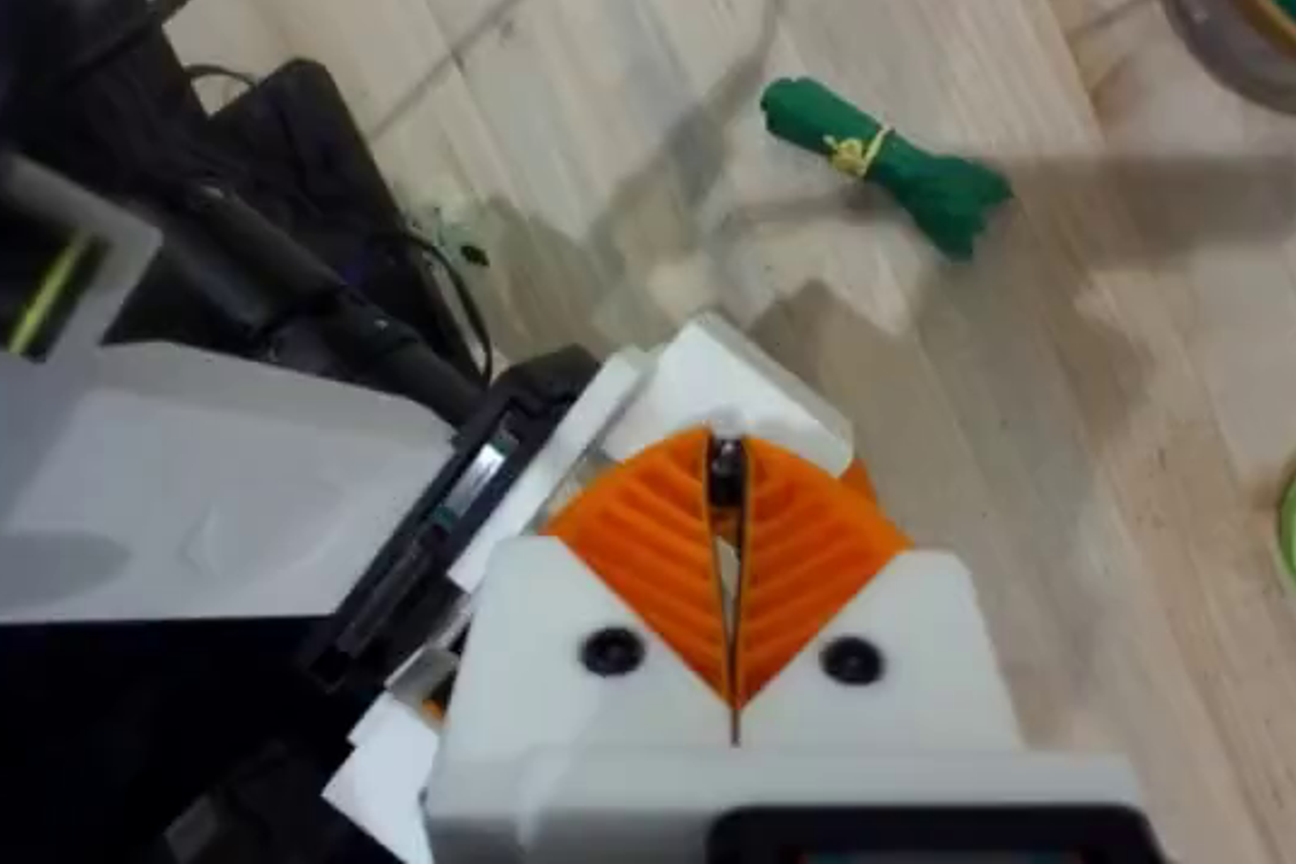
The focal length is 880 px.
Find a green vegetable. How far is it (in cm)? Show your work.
Position in the image: (882, 153)
Opposite edges: (777, 80), (985, 221)
Size in pixels = √((985 − 777)² + (221 − 80)²) = 251 px
True size ≈ 9.6 cm
Distance from the camera = focal length × true size / size in pixels = 880 × 9.6 / 251 = 33.7 cm
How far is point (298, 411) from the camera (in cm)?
18.8
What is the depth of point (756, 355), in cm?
21.9
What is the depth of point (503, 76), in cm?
38.9
